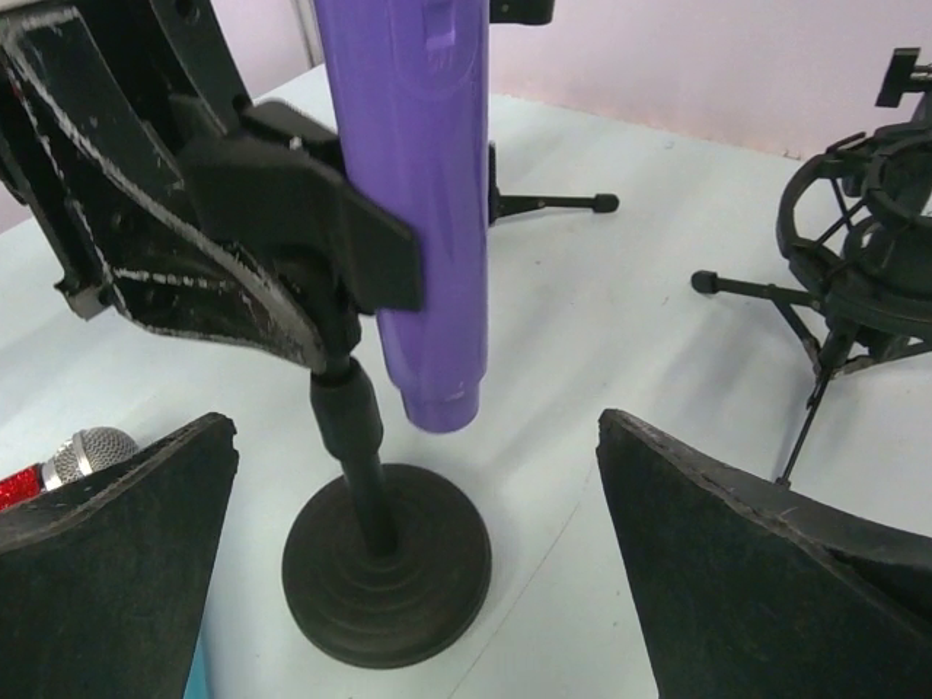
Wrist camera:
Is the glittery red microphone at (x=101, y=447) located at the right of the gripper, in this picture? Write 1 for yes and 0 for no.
0

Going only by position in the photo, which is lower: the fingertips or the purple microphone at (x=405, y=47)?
The fingertips are lower in the photo.

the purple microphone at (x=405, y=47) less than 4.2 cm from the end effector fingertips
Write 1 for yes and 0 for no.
0

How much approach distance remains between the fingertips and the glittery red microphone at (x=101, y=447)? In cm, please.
Still 11.7 cm.

